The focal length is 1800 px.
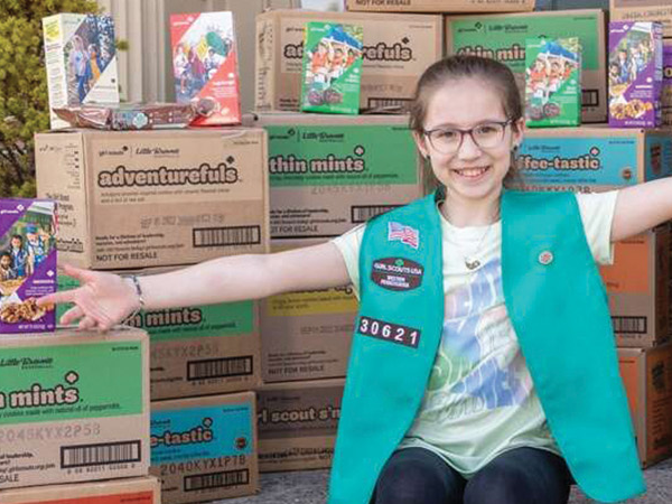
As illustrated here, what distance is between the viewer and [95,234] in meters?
3.53

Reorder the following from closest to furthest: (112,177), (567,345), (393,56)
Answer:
(567,345) → (112,177) → (393,56)

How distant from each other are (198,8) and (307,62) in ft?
3.54

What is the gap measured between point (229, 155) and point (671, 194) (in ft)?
3.48

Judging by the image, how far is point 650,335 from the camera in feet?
13.2

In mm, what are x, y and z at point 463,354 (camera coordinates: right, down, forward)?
(206, 166, 2908)

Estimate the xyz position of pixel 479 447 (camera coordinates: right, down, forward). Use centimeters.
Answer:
(23, 31, 287)

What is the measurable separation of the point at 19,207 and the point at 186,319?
70 centimetres

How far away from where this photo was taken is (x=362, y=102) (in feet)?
13.9

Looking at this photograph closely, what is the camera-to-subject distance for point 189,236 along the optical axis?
3607 mm

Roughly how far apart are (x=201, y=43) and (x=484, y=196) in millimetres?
1018

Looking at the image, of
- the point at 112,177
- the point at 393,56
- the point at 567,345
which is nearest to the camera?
the point at 567,345

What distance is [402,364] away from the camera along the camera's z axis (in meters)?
2.91

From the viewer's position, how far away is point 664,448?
414 centimetres

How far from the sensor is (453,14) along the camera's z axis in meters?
4.42

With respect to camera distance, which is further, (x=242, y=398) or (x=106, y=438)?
(x=242, y=398)

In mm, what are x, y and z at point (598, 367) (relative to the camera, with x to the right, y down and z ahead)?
(425, 188, 2892)

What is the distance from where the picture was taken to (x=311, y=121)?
3.94 metres

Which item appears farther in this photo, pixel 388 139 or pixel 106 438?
pixel 388 139

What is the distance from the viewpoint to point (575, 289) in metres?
2.90

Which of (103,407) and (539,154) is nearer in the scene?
(103,407)

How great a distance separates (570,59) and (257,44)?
2.50 feet

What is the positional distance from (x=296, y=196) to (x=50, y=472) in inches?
39.8
